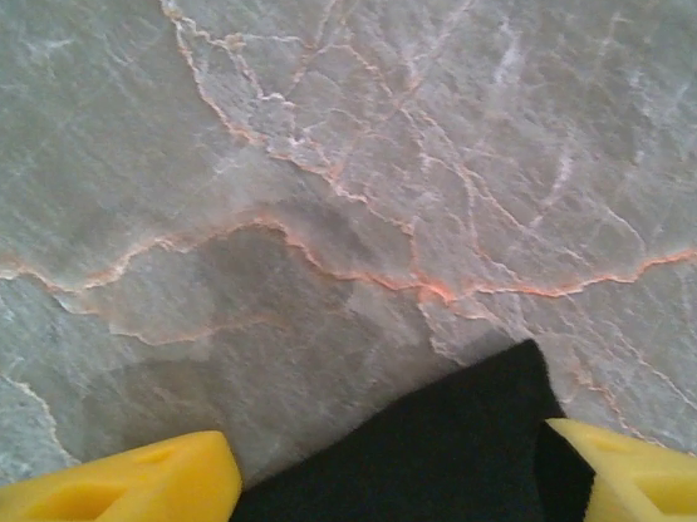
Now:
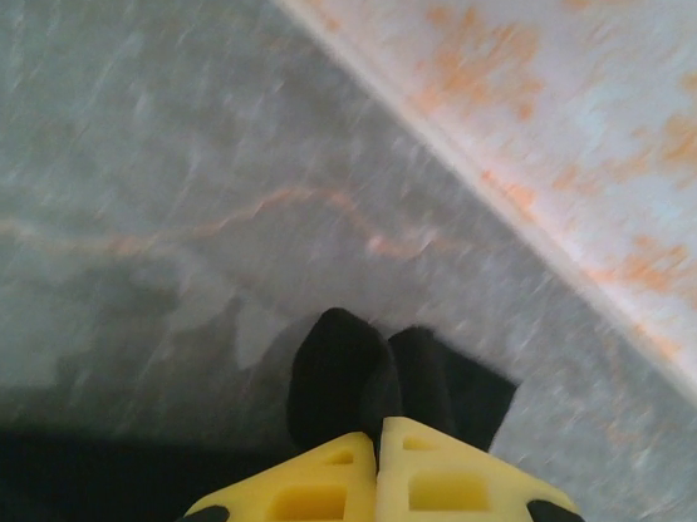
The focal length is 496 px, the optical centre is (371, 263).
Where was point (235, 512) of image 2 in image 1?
on the gripper
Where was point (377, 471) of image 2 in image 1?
on the gripper
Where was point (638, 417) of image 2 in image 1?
out of view
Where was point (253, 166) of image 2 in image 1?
[660, 198]
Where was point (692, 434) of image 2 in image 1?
out of view
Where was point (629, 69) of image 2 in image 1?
out of view
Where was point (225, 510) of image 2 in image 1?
on the gripper
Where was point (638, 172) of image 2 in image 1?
out of view
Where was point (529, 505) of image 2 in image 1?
on the gripper
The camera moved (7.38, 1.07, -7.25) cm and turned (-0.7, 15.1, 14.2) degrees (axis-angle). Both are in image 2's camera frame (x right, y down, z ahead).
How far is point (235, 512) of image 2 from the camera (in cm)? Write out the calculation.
Same point in image 1: it moves with the camera, so can't triangulate
Estimated depth ≈ 6.3 cm
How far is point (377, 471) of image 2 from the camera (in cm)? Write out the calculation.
Same point in image 1: it moves with the camera, so can't triangulate
Estimated depth ≈ 7.4 cm
